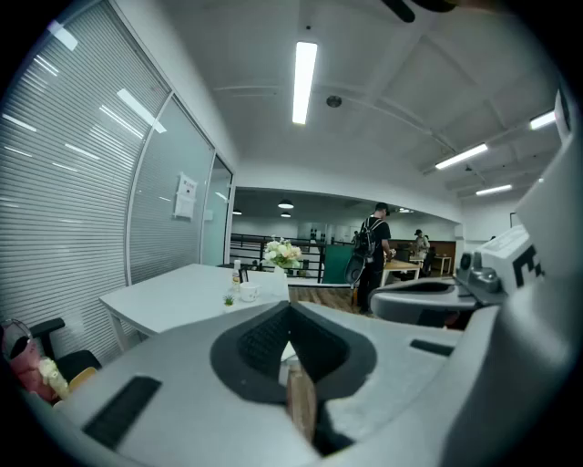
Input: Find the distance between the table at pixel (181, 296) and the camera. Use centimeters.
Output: about 60.0 centimeters
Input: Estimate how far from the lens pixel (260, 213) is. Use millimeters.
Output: about 4493 millimeters
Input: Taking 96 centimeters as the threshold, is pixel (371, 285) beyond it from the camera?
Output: yes
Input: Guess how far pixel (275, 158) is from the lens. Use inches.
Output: about 113.7 inches
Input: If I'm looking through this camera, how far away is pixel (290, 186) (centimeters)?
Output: about 291.3 centimeters
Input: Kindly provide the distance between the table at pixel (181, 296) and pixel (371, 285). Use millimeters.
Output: about 2364 millimeters
